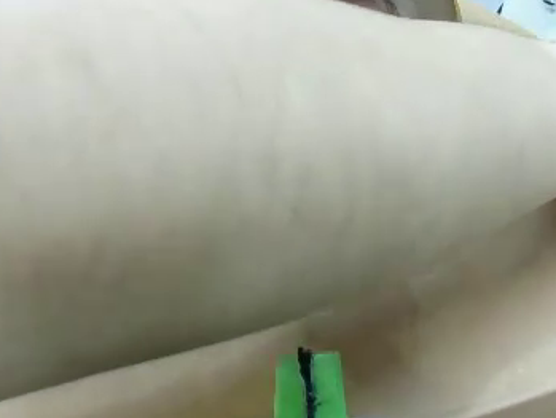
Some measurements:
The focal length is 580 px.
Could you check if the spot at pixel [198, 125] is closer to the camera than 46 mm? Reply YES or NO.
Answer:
NO.
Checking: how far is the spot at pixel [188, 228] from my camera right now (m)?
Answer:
The camera is 0.088 m from the spot at pixel [188, 228].
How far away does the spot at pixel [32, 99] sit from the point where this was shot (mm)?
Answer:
Depth: 72 mm.
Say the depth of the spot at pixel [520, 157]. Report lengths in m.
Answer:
Its depth is about 0.136 m.
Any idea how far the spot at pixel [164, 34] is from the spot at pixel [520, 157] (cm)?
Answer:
Just about 9.4 cm.
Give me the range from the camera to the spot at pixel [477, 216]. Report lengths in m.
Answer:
0.131 m.
